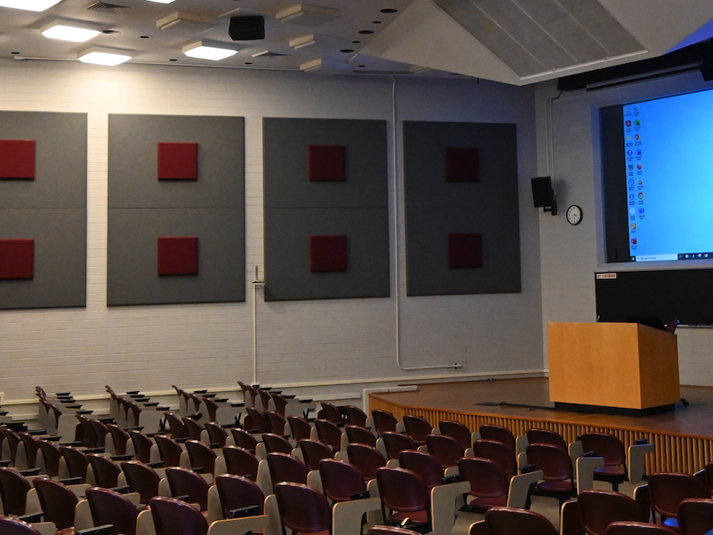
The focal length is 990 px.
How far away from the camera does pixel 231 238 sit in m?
14.6

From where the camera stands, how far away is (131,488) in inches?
249

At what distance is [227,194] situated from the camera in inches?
574

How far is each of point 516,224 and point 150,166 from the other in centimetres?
556

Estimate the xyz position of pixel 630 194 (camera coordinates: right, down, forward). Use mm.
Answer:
(3976, -1055, 13960)

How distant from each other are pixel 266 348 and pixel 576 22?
7015 millimetres

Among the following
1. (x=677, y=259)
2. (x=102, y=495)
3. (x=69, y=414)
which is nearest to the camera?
(x=102, y=495)

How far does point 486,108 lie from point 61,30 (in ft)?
21.1

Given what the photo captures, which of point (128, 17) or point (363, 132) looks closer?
point (128, 17)

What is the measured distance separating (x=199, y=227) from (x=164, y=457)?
22.3 ft

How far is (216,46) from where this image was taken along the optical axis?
42.0 ft

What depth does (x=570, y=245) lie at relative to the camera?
14.8 m

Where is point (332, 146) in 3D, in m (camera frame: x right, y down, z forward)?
(-0.34, -1.82, 14.87)

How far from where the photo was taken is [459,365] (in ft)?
49.6

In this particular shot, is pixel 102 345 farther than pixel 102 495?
Yes

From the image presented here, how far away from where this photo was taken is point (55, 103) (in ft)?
46.0

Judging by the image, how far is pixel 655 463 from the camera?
910 centimetres

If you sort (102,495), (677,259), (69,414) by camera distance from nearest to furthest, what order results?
(102,495) < (69,414) < (677,259)

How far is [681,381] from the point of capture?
13.3 meters

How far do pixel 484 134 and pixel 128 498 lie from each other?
35.8ft

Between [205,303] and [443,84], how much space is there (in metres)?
4.88

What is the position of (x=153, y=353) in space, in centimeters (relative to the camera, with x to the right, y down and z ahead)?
(-276, 116, 1423)

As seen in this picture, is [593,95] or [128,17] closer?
[128,17]
